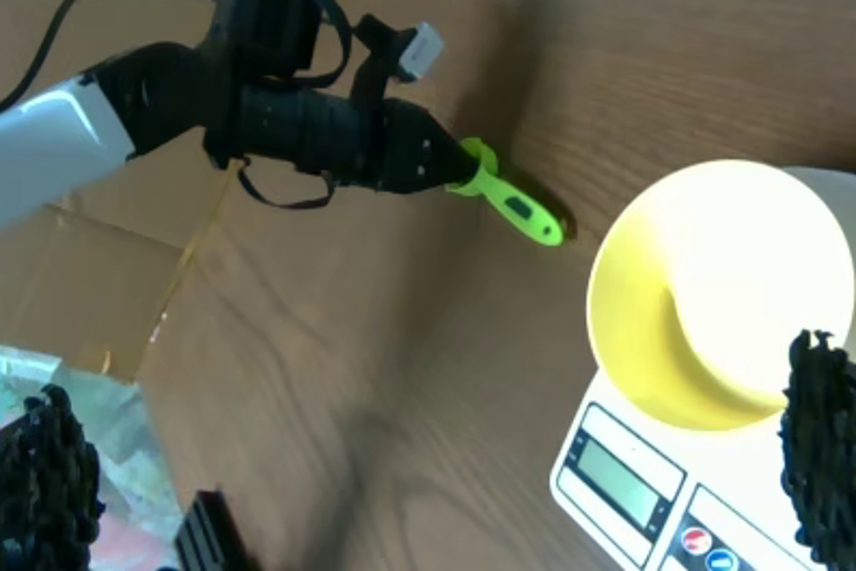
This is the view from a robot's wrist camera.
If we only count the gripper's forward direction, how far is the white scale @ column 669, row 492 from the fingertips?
around 176 mm
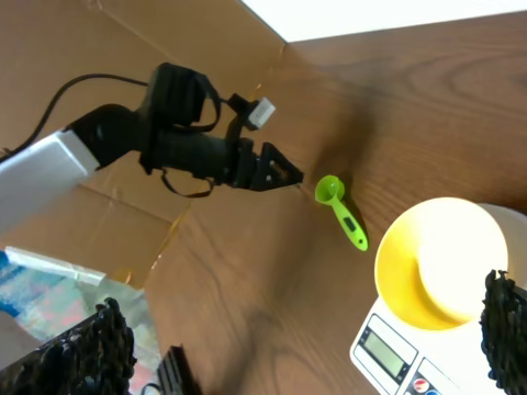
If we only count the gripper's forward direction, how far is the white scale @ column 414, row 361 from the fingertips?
around 175 mm
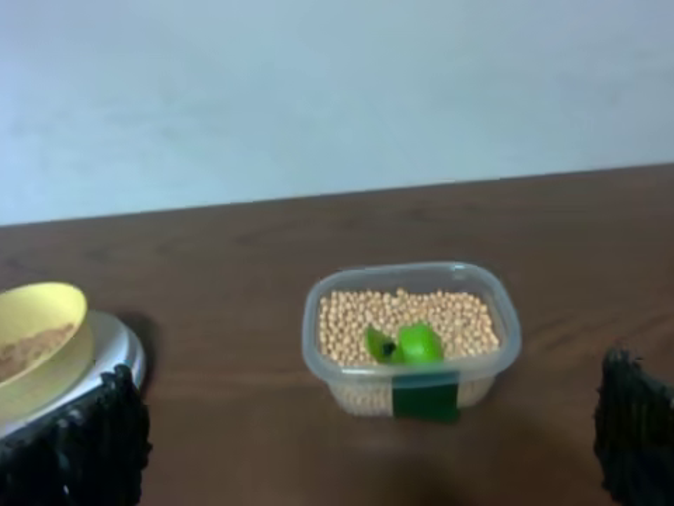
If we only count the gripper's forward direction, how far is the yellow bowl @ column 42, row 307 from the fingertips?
around 264 mm
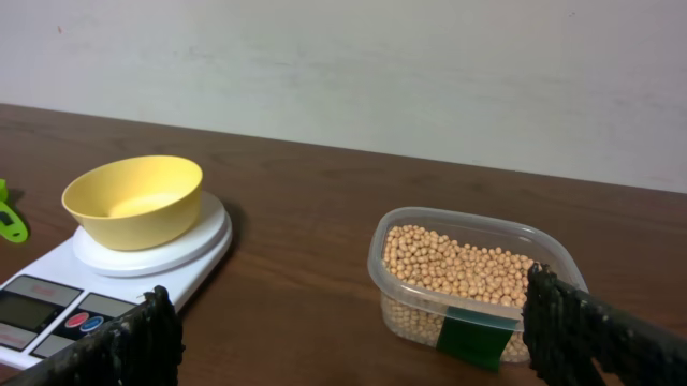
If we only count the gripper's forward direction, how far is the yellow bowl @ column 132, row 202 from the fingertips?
around 261 mm
